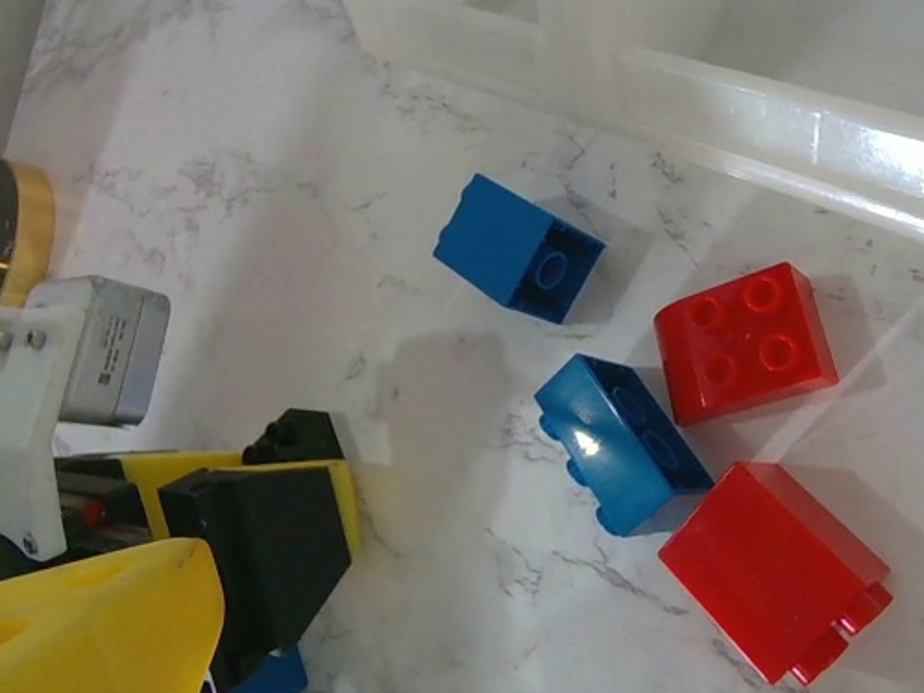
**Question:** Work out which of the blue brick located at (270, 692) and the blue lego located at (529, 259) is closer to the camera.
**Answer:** The blue lego

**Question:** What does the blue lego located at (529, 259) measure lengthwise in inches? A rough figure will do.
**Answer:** 2 inches

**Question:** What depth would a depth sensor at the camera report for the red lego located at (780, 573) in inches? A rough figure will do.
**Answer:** 6 inches

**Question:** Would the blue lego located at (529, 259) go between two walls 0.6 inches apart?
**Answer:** No

